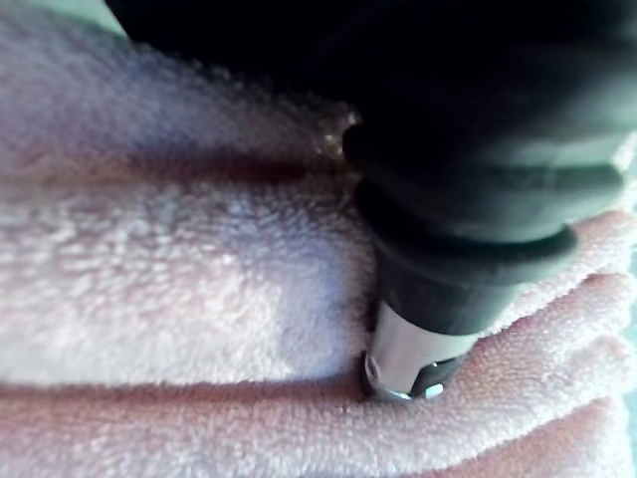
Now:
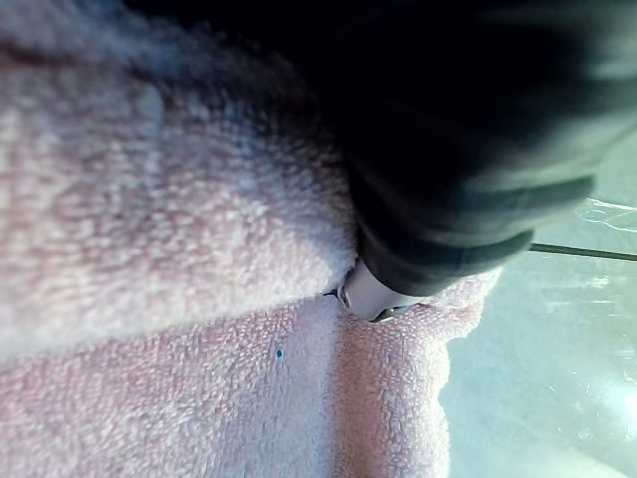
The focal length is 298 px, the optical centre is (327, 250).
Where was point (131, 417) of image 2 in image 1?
out of view
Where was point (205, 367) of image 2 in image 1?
out of view
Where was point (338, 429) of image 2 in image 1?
out of view
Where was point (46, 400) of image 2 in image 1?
out of view
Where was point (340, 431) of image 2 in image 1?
out of view
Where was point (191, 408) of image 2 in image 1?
out of view
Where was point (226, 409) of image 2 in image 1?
out of view
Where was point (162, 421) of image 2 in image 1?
out of view
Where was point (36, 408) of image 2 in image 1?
out of view
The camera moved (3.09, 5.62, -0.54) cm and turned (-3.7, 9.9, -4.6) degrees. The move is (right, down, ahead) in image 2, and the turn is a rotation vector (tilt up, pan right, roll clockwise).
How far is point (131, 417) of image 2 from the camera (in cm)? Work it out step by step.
Same point in image 1: out of view, so can't triangulate
Depth by eye ~ 8.6 cm
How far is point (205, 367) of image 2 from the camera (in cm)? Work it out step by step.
Same point in image 1: out of view, so can't triangulate
Depth by eye ~ 8.8 cm
